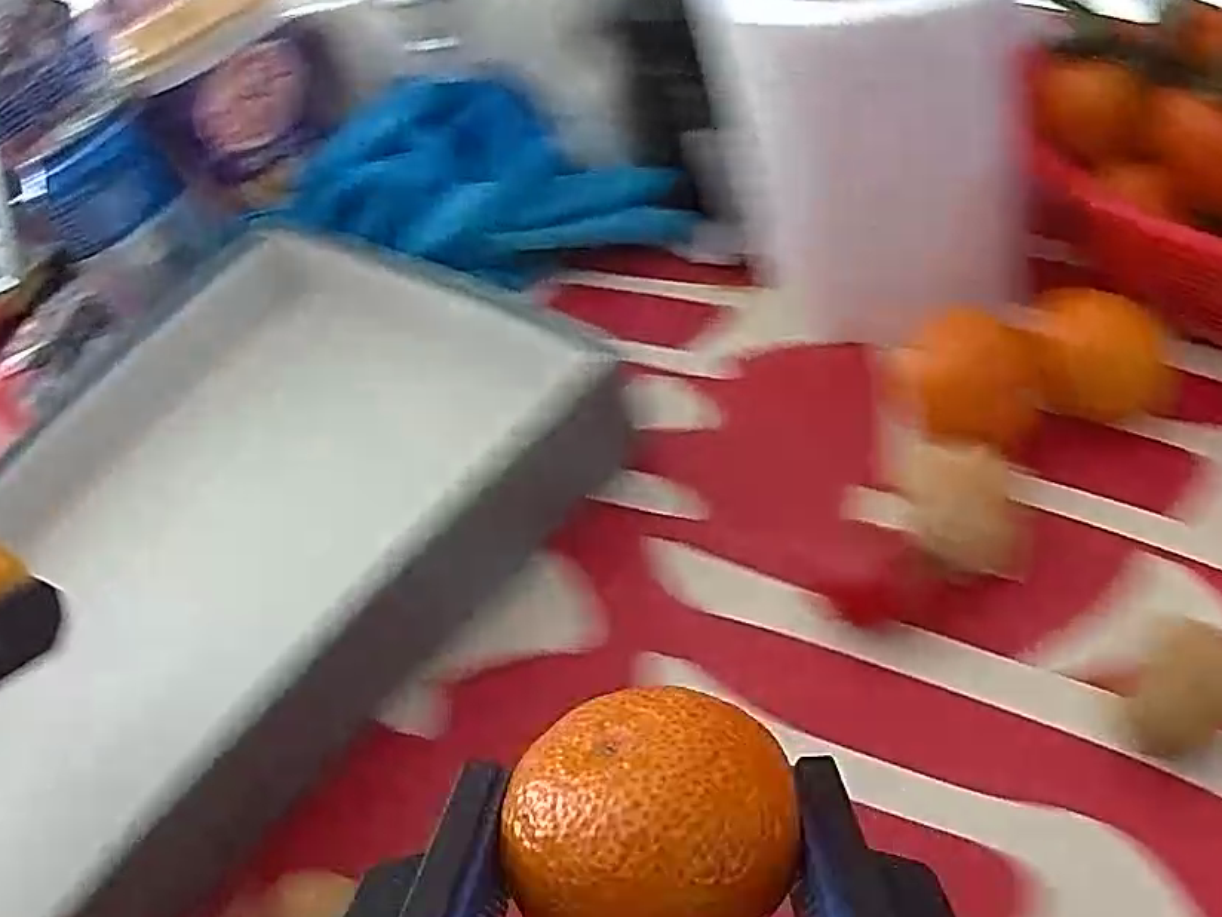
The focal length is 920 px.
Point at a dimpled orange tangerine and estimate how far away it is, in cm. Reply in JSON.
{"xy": [651, 836], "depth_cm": 9.5}
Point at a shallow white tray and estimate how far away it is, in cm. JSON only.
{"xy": [329, 454], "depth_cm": 27.7}
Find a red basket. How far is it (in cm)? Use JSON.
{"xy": [1212, 287], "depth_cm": 19.1}
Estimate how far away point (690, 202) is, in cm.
29.8
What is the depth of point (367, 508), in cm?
25.6
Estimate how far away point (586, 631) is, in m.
0.213
